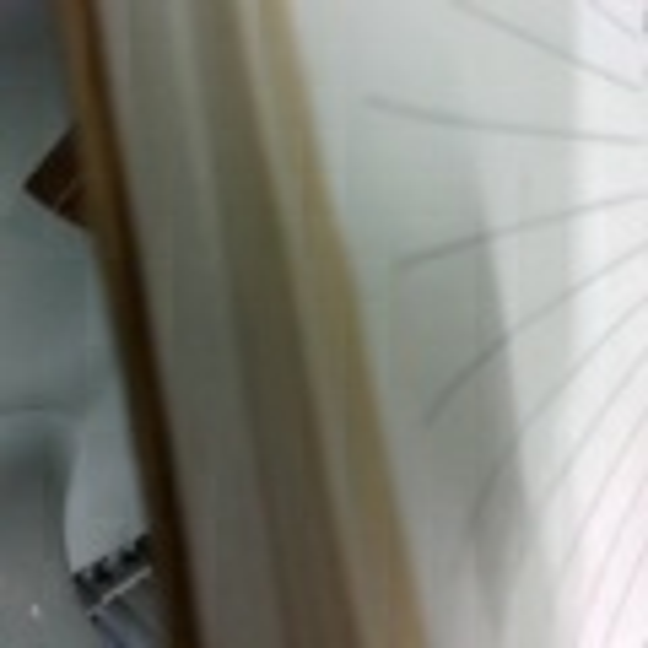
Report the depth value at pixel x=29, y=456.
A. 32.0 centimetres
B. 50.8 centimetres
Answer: A
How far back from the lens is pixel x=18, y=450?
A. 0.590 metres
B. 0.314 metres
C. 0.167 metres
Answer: B
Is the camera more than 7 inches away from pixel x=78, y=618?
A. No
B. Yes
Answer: B
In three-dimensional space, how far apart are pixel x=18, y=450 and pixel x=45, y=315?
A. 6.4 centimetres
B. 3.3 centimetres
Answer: A
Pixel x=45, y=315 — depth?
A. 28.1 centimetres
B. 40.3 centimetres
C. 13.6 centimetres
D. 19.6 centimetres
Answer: A
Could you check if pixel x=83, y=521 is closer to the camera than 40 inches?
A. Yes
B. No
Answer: A
